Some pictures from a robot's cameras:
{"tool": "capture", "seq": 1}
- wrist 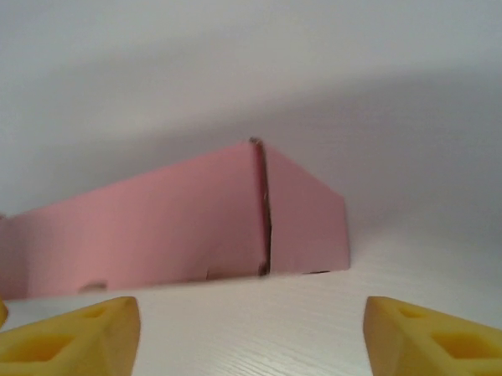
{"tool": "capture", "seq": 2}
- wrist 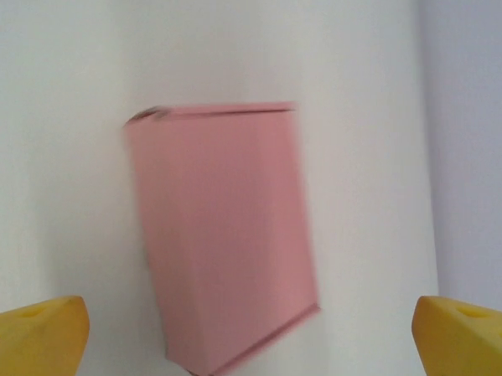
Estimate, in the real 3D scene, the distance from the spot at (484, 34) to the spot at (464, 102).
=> about 8.9 centimetres
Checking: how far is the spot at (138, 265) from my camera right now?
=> about 19.0 centimetres
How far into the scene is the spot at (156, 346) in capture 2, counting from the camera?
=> about 19.7 centimetres
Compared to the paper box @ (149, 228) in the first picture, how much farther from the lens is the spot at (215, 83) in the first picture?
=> about 13.6 centimetres
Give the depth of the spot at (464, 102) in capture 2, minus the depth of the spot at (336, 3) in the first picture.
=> 26.8 centimetres
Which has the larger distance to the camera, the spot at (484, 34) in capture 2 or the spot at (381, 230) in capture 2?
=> the spot at (484, 34) in capture 2
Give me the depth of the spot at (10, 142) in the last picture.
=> about 15.2 centimetres
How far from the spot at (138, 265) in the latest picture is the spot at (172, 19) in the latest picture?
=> about 15.5 centimetres
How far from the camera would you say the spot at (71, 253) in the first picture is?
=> about 12.2 centimetres
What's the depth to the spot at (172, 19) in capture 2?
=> about 20.8 centimetres
